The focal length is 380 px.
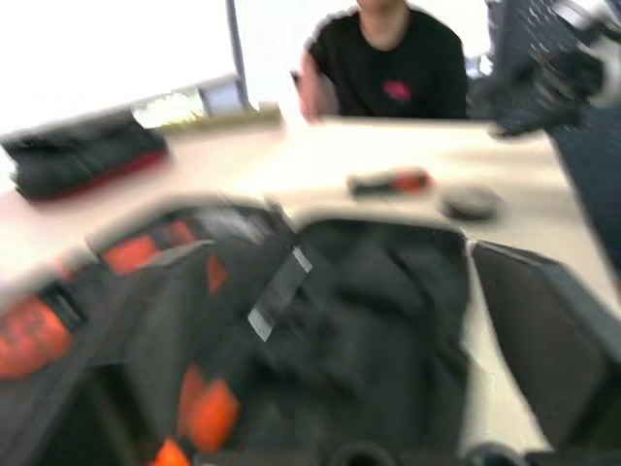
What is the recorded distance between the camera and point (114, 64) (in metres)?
0.869

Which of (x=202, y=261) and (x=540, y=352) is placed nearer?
(x=540, y=352)

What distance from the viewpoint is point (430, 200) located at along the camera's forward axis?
39.6 cm

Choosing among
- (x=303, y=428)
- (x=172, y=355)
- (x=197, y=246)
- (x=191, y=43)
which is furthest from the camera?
(x=191, y=43)

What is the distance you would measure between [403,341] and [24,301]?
233 mm

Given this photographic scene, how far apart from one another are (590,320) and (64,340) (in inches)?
9.50

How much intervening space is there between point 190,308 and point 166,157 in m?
0.525

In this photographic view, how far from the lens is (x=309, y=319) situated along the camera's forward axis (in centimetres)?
22.5

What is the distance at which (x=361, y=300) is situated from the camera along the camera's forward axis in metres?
0.250

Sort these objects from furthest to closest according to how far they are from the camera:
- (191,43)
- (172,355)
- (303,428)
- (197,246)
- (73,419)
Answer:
(191,43) > (303,428) > (197,246) > (172,355) > (73,419)

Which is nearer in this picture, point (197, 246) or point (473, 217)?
point (197, 246)

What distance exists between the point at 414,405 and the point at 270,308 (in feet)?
0.325

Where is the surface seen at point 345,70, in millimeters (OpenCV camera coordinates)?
(93, -426, 985)

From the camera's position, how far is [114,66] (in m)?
0.869

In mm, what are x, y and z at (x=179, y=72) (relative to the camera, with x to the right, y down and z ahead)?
(-369, -463, 1080)

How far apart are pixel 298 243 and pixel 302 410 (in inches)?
5.69

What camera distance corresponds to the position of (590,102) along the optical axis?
1.015 feet

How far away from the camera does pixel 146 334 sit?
0.065 metres

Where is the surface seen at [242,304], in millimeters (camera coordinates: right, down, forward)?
(-41, 43, 234)

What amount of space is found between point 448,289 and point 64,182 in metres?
0.432

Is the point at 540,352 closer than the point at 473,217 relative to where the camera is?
Yes

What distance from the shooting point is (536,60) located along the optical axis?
0.325m

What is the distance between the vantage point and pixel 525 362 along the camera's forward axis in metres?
0.078
